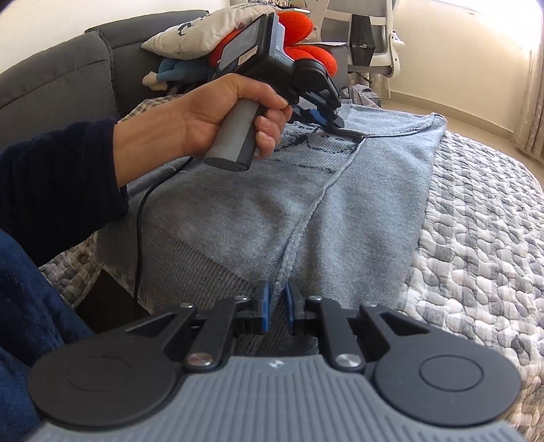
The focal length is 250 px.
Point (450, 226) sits 20cm from the camera.
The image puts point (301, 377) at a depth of 5cm.
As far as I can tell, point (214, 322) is 7cm from the camera.
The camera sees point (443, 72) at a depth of 150cm.
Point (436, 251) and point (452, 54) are 231cm apart.
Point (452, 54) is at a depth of 135cm.
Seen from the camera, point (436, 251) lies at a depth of 18cm.
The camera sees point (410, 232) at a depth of 18cm.
